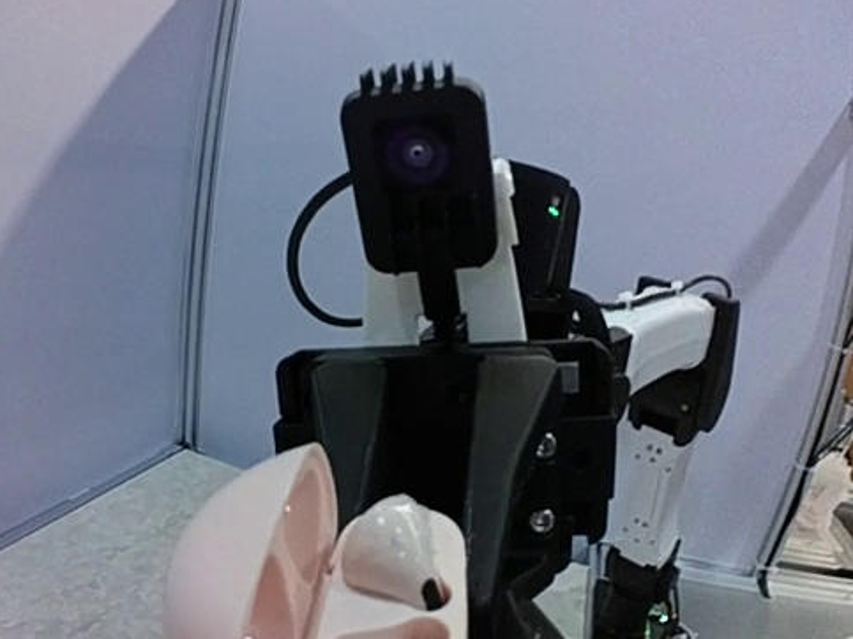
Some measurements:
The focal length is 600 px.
Right now, the pink case at (x=274, y=638) is 1.2 in from the gripper tips.
The earbud at (x=387, y=562) sits 0.8 in from the gripper's fingertips.
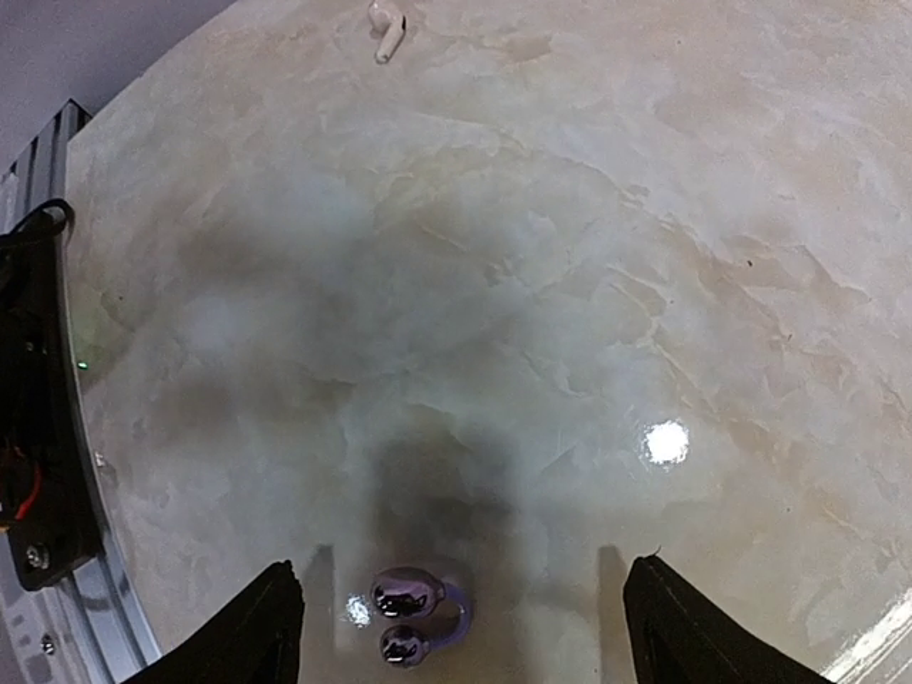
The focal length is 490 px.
Right now, the purple hooked earbud at (x=406, y=592) is 0.9 in from the gripper tips.
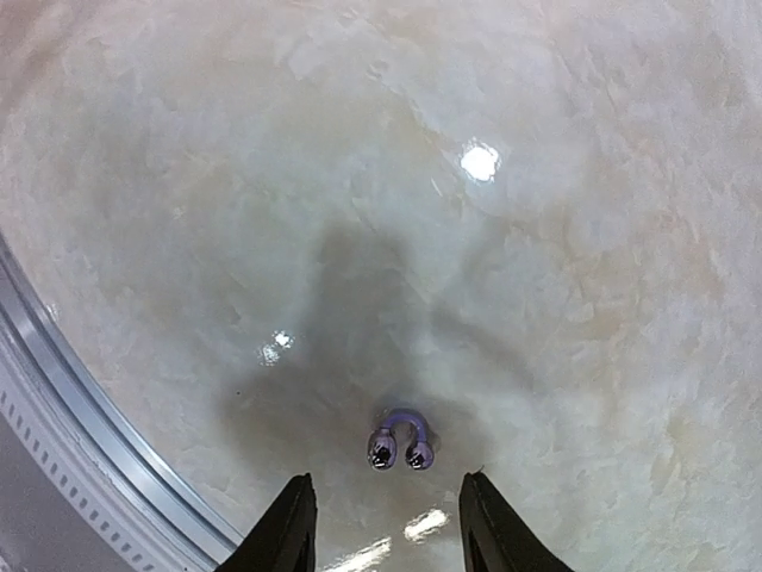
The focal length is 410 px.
Right now, the purple hooked earbud at (x=382, y=446) is 2.7 in from the gripper tips.
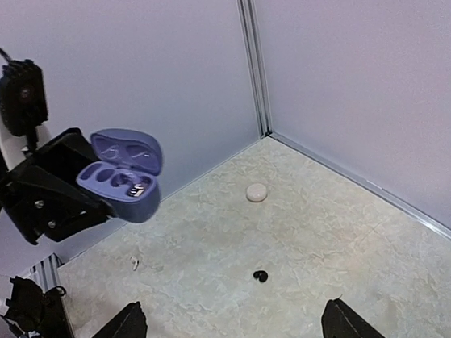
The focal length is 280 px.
Right now, the charging case at (x=123, y=181) is 4.2 in from the gripper tips.
